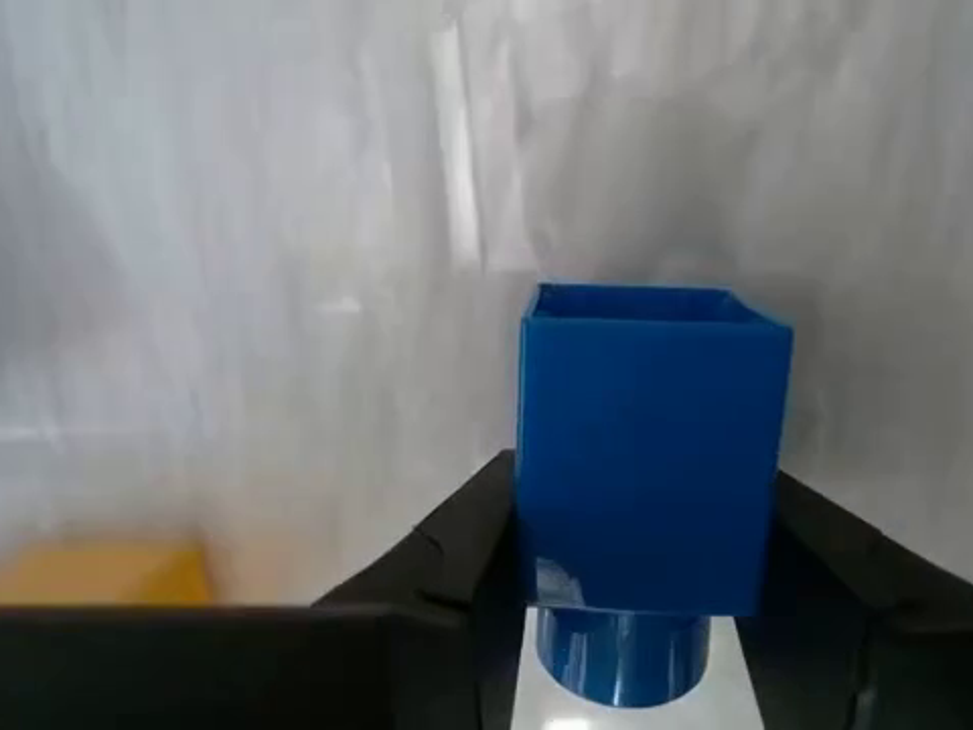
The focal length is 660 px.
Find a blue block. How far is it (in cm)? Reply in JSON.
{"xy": [649, 467], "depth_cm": 7.5}
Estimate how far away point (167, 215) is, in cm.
11.3
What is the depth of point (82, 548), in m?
0.13
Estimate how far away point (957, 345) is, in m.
0.10
